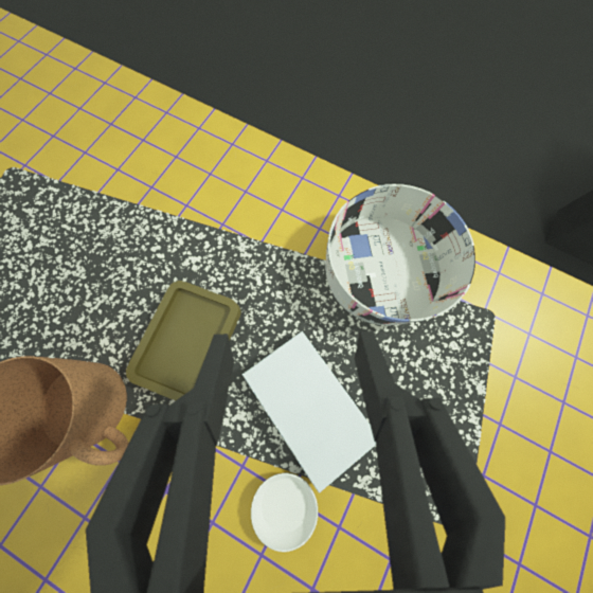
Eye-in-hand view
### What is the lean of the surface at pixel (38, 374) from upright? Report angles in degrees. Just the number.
4

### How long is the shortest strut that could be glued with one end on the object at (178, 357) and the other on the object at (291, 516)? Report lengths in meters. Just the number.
0.10

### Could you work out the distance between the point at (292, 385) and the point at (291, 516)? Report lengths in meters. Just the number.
0.12

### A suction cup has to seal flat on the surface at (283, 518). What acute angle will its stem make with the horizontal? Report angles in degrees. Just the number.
90

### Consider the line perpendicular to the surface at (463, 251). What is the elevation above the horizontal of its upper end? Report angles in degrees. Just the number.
3

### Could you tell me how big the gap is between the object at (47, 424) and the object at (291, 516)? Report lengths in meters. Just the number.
0.12

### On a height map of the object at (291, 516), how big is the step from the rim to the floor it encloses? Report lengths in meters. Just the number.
0.01

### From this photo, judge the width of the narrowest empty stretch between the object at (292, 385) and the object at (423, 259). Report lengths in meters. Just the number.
0.05

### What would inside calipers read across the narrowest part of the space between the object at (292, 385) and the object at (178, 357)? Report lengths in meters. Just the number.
0.03

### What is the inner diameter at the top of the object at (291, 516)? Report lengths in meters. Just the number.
0.06

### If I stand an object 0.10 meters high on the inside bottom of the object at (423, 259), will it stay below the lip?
No

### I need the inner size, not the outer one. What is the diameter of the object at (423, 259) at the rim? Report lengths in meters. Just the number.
0.14

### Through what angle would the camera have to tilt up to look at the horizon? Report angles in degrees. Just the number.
75

